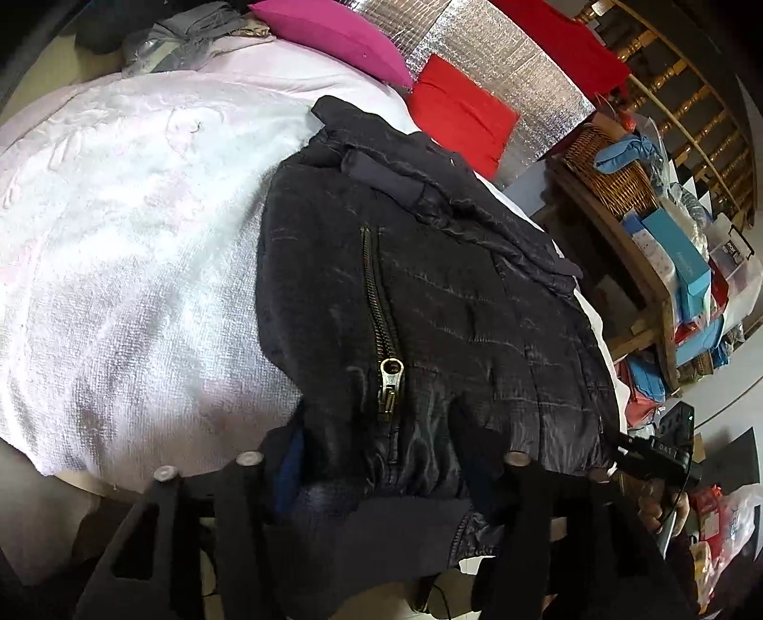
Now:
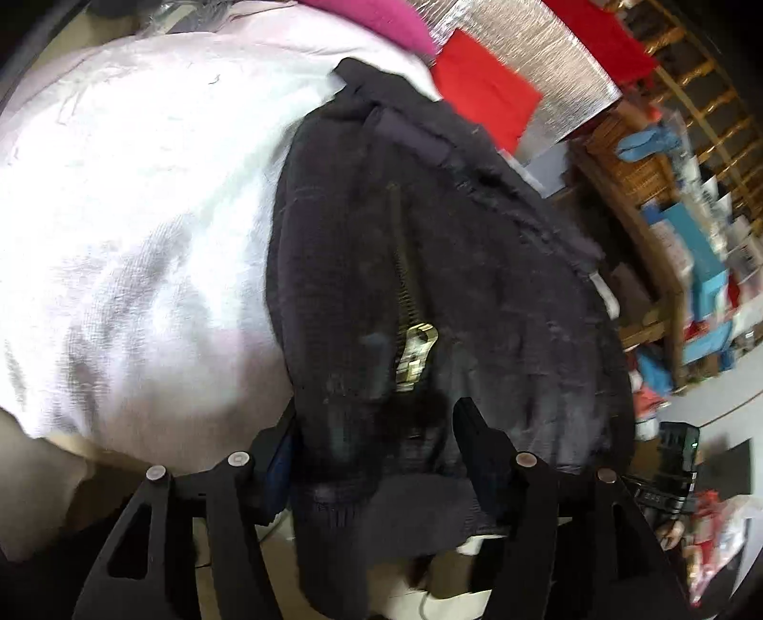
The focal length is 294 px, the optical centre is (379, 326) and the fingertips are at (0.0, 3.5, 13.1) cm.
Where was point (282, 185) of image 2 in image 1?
[261, 237]
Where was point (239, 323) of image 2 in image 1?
[231, 373]
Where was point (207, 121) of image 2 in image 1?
[192, 172]
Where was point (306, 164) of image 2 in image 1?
[283, 214]
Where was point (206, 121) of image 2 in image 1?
[191, 172]
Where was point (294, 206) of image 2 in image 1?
[273, 256]
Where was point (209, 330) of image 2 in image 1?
[203, 381]
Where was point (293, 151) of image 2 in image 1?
[269, 203]
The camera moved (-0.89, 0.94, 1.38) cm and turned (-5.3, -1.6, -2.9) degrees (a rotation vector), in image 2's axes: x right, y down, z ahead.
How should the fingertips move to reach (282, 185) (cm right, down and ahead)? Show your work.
In image 1: (261, 237)
Lens distortion: too large to triangulate
Depth by eye ≈ 15.1 cm
Right of the camera ≈ -5.7 cm
Down from the camera ≈ -8.3 cm
Offset = (right, down, depth) − fingertips = (-5.7, -8.3, 15.1) − (0.0, 3.5, 13.1) = (-5.7, -11.8, 2.0) cm
Between the fingers? no
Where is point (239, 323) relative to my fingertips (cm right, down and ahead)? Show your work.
In image 1: (231, 373)
Lens distortion: too large to triangulate
Depth by eye ≈ 12.6 cm
Right of the camera ≈ -6.5 cm
Down from the camera ≈ -0.2 cm
Offset = (right, down, depth) − fingertips = (-6.5, -0.2, 12.6) − (0.0, 3.5, 13.1) = (-6.5, -3.7, -0.5) cm
Between the fingers? no
